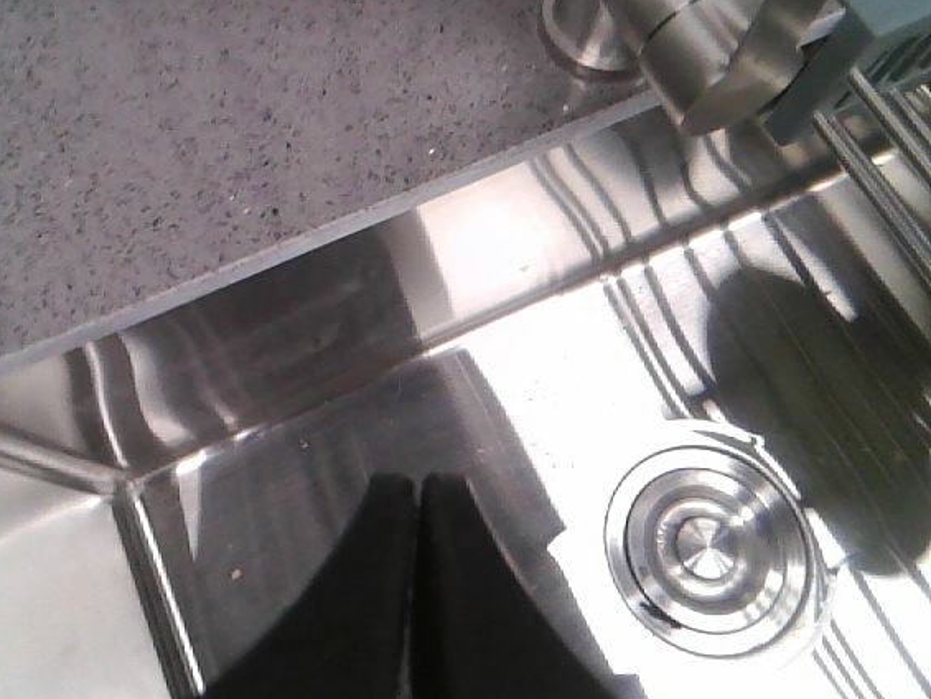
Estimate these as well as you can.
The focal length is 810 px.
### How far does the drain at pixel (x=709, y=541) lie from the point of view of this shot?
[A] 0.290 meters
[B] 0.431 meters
B

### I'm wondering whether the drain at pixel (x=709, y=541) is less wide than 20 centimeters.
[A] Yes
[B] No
A

